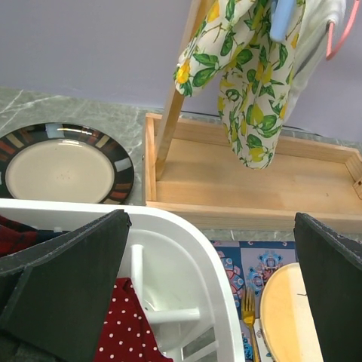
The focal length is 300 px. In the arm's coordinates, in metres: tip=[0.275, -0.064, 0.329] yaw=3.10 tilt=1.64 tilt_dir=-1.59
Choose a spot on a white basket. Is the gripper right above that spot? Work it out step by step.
White basket: pixel (201, 264)
Spot straight below the gripper: (145, 333)
Error right in the picture ≈ 0.044 m
Error up in the picture ≈ 0.070 m
Picture right, in the arm's axes = (cos(yaw), sin(yaw)) = (cos(3.10), sin(3.10)) = (-0.999, 0.042)
Picture up, in the arm's axes = (-sin(yaw), cos(yaw)) = (-0.042, -0.999)
Move = error right × picture right + error up × picture up = 0.044 × (-0.999, 0.042) + 0.070 × (-0.042, -0.999) = (-0.047, -0.068) m
New position = tip + move = (0.275, -0.064) + (-0.047, -0.068) = (0.228, -0.132) m
Length of the move = √((-0.047)² + (-0.068)²) = 0.083 m
Lined up (within 0.02 m)? 0.083 ≥ 0.02, so no
